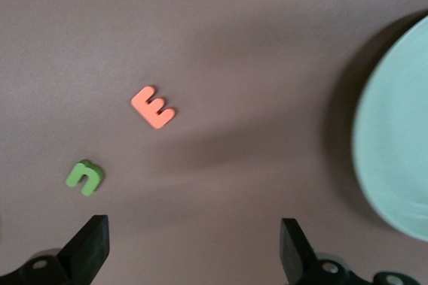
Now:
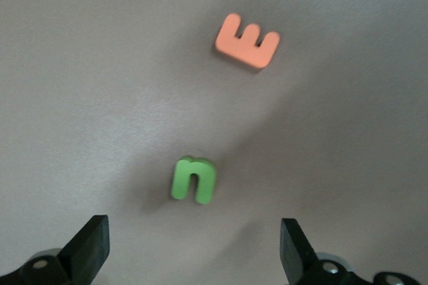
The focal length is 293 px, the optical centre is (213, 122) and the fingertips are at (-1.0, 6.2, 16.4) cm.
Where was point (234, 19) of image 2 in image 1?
[149, 90]
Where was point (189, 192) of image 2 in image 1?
[78, 185]
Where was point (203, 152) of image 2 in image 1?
[98, 161]
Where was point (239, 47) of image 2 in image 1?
[146, 110]
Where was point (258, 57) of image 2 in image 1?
[156, 121]
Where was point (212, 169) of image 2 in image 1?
[98, 176]
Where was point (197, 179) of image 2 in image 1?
[87, 178]
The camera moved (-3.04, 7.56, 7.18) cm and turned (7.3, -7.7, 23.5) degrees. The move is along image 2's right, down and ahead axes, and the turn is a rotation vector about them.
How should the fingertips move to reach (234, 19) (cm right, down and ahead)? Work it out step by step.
Match in image 1: (149, 90)
Lens distortion: small
Corrected for the turn = (149, 90) rotated by (-7.3, 7.7, -23.5) degrees = (189, 146)
Parallax in y = 146 - 19 = 127 px
Pixels from centre = 146 - 122 = 24 px
Depth = (focal length * move down - pixels from centre * move ahead) / parallax = (293 * 7.56 - 24 * 7.18) / 127 = (2215.08 - 172.32) / 127 = 2042.76 / 127 = 16.1 cm
Right of the camera = (x - centre x) * depth / focal length = (234 - 213) * 16.1 / 293 = 1.2 cm
Down from the camera = (y - centre y) * depth / focal length = (19 - 122) * 16.1 / 293 = -5.7 cm
Offset = (right, down, depth) - fingertips = (1.2, -5.7, 16.1) - (-1.0, 6.2, 16.4) = (2.2, -11.9, -0.3) cm
Between the fingers? no
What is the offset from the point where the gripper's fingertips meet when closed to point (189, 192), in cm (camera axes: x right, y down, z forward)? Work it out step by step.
Match in image 1: (78, 185)
Lens distortion: small
Corrected for the turn = (78, 185) rotated by (-7.3, 7.7, -23.5) degrees = (160, 262)
Parallax in y = 262 - 192 = 70 px
Pixels from centre = 262 - 122 = 140 px
Depth = (focal length * move down - pixels from centre * move ahead) / parallax = (293 * 7.56 - 140 * 7.18) / 70 = (2215.08 - 1005.2) / 70 = 1209.88 / 70 = 17.3 cm
Right of the camera = (x - centre x) * depth / focal length = (189 - 213) * 17.3 / 293 = -1.4 cm
Down from the camera = (y - centre y) * depth / focal length = (192 - 122) * 17.3 / 293 = 4.1 cm
Offset = (right, down, depth) - fingertips = (-1.4, 4.1, 17.3) - (-1.0, 6.2, 16.4) = (-0.4, -2.1, 0.9) cm
Between the fingers? no
